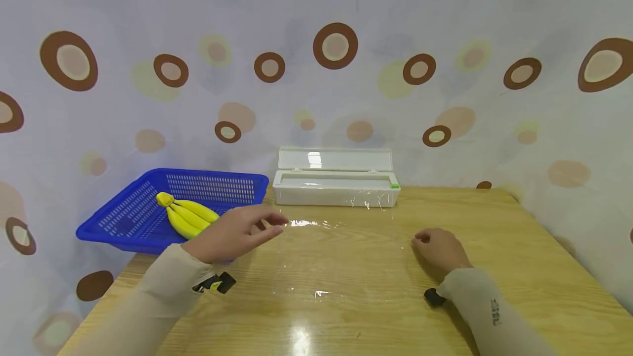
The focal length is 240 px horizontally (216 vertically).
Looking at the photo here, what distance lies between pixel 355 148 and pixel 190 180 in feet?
1.600

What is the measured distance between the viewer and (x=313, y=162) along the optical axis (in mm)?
2119

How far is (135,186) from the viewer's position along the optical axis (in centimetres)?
63.3

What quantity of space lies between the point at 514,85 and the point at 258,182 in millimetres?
673

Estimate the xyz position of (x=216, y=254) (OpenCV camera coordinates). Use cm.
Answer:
(-13.0, 11.6, 33.9)

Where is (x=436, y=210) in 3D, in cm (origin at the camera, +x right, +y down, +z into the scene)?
(34.7, 9.5, 67.8)

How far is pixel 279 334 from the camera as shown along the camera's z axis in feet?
1.372

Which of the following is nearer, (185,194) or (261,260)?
(261,260)

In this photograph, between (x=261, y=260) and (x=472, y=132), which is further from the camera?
(x=472, y=132)

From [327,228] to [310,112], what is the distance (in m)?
0.342

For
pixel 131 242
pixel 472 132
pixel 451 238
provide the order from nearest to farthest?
pixel 451 238, pixel 131 242, pixel 472 132

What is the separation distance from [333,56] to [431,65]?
0.233m

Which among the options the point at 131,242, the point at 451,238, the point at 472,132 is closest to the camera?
the point at 451,238

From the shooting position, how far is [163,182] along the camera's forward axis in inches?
27.14

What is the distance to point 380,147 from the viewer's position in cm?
72.0

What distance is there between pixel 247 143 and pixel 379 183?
39.3 cm

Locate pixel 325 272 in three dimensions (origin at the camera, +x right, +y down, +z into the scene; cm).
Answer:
(3.2, 22.2, 52.3)

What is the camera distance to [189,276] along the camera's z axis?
1.018ft

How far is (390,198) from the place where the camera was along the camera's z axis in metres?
0.644

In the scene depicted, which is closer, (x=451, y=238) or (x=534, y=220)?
(x=451, y=238)

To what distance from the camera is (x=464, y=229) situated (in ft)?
2.036

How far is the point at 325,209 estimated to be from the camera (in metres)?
0.690

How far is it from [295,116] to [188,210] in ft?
1.292
